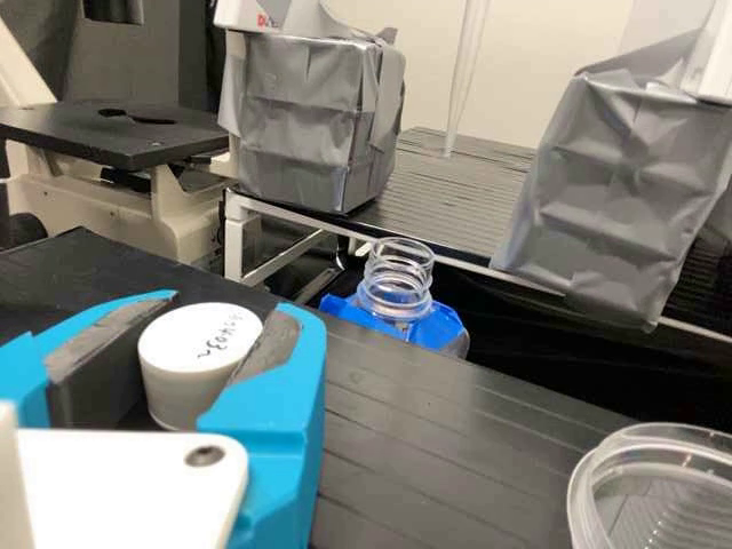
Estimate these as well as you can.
From where the camera is, is the point at [697, 195] the more distant one compared to the point at [304, 182]? Write 1 for yes and 0 for no.
0

Is it the case that the point at [607, 88] is closer to the camera than the point at [89, 182]? Write 1 for yes and 0 for no.
1

I want to know how far the point at [629, 192] is from the camera. Tell me briefly.
It's roughly 10.1 inches from the lens.

